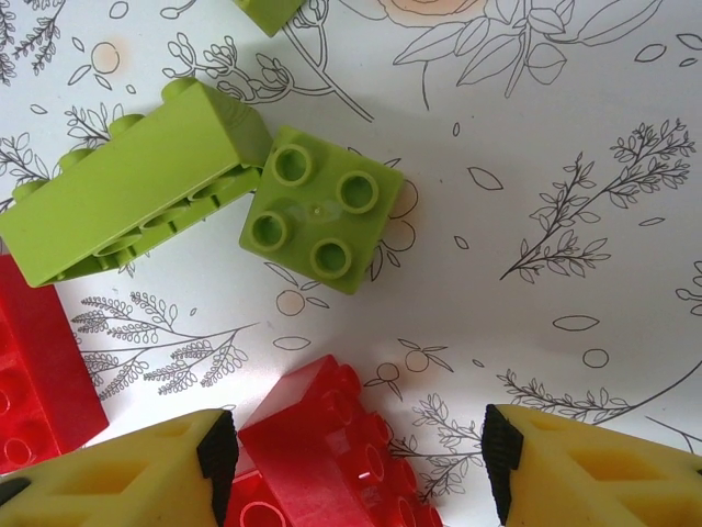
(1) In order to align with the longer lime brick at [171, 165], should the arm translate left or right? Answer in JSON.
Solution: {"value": "left"}
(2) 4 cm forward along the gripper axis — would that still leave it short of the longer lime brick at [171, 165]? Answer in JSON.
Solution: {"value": false}
